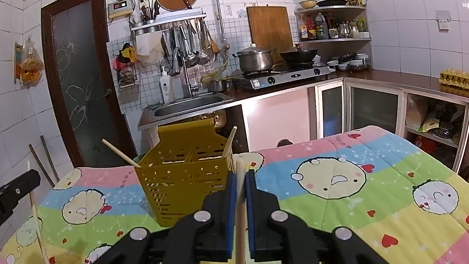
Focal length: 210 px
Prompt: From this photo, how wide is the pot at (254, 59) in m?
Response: 0.232 m

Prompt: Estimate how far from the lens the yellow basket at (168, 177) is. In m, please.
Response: 0.295 m

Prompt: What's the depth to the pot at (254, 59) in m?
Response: 1.385 m

